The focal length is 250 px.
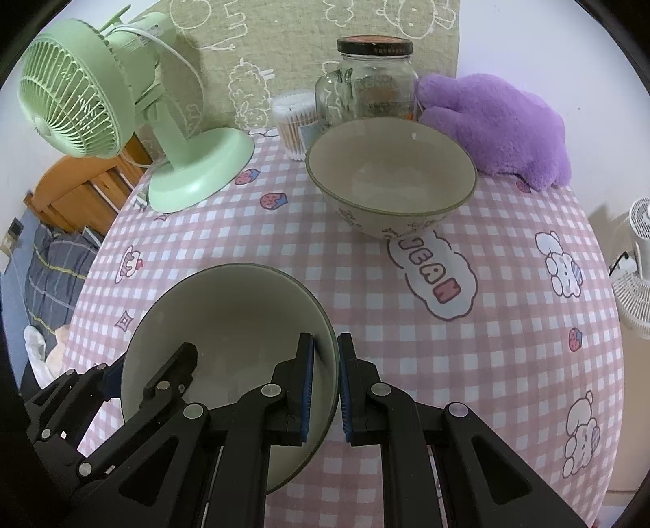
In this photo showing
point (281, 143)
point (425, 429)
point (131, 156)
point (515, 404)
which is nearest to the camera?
point (425, 429)

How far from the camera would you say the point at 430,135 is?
18.4 cm

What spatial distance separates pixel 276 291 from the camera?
0.128 meters

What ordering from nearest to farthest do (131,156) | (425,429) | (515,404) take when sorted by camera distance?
(425,429) → (515,404) → (131,156)

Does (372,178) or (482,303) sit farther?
(372,178)

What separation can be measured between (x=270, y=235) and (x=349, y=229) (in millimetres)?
73

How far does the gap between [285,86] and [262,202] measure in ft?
0.628

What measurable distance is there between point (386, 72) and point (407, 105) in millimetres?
41

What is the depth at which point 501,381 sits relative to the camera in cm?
13.7

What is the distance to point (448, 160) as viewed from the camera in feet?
0.571

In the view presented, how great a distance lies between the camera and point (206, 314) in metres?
0.141

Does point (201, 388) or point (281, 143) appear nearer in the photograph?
point (201, 388)

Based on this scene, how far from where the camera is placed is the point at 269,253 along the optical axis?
0.716 feet

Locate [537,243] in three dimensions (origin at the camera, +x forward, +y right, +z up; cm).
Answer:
(18.8, 21.9, 2.5)

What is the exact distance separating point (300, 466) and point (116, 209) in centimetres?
80.7

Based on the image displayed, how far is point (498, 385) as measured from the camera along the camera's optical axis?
0.136 m

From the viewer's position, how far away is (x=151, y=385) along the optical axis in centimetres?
9.3

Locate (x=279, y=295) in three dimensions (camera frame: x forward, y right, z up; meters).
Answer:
(0.128, -0.024, -0.016)

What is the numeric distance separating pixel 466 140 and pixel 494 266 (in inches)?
5.72

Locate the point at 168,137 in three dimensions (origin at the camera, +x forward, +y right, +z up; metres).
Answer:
(0.251, -0.203, 0.169)

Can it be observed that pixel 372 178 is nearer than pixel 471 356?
No

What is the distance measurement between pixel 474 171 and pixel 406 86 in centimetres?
11.2

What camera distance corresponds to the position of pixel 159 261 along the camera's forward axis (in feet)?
0.769
